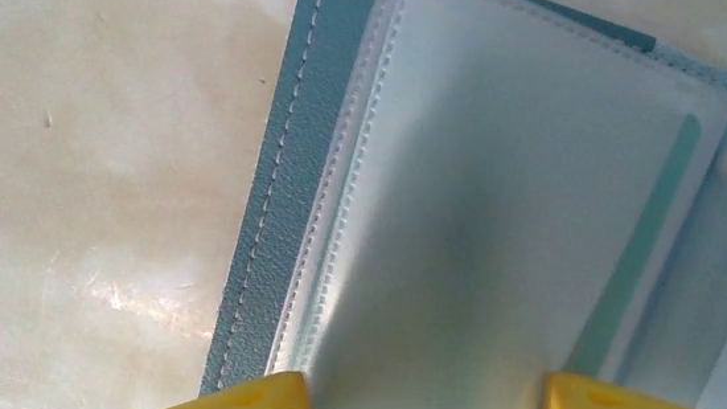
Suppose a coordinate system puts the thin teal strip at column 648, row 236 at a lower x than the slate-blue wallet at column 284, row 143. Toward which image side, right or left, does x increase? left
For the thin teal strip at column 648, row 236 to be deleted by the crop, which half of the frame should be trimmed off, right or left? right
